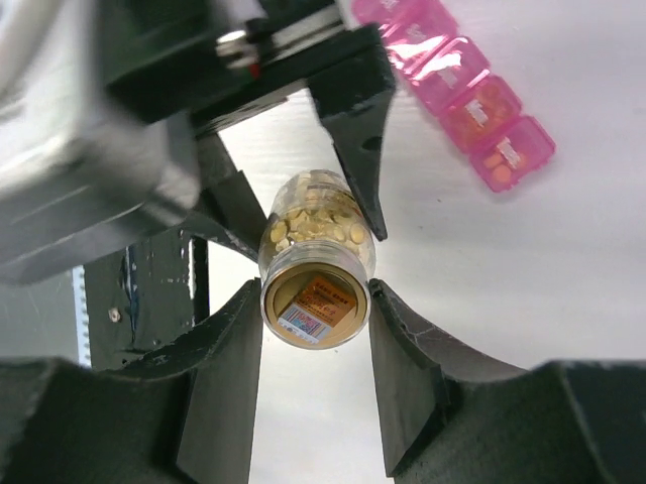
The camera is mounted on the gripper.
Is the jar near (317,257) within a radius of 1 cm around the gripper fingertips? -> Nope.
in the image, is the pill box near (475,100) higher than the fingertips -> Yep.
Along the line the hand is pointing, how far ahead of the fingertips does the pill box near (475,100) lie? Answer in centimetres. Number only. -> 11.6
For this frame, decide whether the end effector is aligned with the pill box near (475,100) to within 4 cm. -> Nope.
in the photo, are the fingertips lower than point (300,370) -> Nope.
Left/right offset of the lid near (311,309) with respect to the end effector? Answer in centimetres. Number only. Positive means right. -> -0.2
